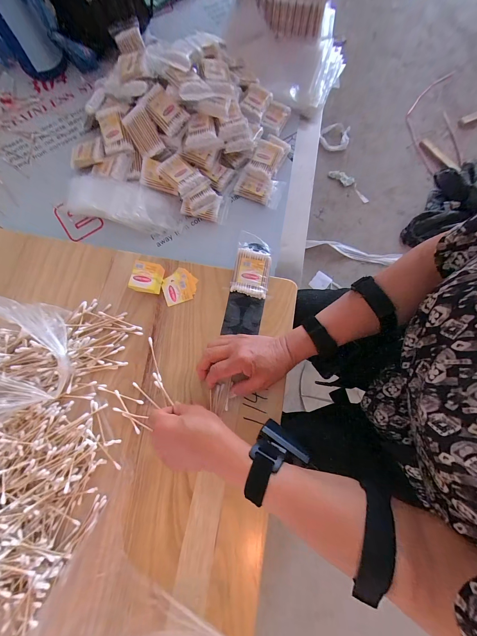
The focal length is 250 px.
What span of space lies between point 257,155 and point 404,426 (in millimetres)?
529

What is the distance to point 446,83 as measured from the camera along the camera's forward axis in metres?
1.183

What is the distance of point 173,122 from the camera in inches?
18.45

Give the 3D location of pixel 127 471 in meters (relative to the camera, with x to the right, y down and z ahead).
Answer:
(-0.155, 0.214, 0.348)

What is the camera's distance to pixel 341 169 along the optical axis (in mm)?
1076

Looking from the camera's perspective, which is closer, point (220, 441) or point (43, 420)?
point (220, 441)

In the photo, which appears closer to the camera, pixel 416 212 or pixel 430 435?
pixel 430 435

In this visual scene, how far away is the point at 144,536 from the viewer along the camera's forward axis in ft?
1.088

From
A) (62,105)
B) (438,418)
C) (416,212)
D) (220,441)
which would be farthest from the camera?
(416,212)

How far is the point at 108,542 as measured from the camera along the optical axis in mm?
325

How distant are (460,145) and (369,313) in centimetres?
138.3

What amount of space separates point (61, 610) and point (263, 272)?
50.6 centimetres

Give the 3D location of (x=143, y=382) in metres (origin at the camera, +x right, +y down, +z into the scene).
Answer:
(-0.144, 0.098, 0.378)

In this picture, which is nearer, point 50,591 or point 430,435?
point 430,435

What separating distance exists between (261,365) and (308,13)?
0.838m

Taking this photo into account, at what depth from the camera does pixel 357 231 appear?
40.80 inches

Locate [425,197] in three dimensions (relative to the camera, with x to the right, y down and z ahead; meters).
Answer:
(0.808, -0.520, 1.077)

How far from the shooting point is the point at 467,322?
195mm

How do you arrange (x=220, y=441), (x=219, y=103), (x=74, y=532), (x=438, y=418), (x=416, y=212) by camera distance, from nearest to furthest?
(x=438, y=418) < (x=220, y=441) < (x=74, y=532) < (x=219, y=103) < (x=416, y=212)

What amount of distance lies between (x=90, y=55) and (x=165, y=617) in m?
1.001

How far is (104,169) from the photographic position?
0.486 m

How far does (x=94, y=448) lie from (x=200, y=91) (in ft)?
1.954

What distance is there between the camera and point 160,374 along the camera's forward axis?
0.381 m
